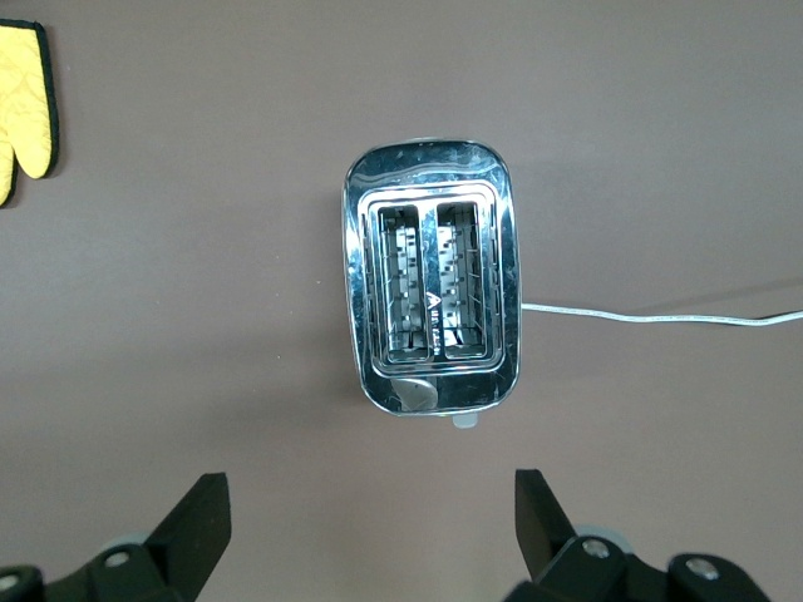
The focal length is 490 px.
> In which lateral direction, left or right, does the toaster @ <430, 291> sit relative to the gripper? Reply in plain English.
Going by the photo, right.
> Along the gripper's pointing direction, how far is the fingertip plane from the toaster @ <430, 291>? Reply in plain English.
About 27.8 centimetres, forward only.
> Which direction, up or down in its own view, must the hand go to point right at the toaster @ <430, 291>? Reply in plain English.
Head up to aim at the toaster @ <430, 291>.
